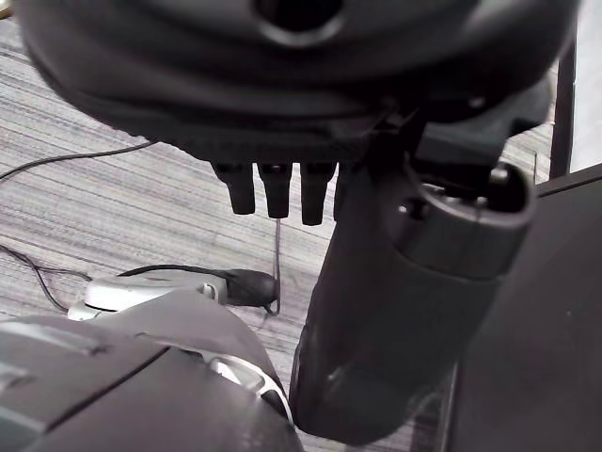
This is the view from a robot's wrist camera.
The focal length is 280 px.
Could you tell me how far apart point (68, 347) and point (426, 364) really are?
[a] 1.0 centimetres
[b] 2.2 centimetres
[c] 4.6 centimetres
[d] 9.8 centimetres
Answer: [d] 9.8 centimetres
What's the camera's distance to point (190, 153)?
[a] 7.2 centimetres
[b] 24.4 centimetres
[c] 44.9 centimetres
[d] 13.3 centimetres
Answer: [a] 7.2 centimetres
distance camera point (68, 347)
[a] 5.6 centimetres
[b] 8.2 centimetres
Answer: [b] 8.2 centimetres
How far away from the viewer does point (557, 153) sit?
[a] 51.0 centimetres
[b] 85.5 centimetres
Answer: [b] 85.5 centimetres
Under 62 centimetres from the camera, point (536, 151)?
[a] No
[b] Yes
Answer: [a] No
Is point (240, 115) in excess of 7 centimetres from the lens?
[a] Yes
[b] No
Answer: [b] No
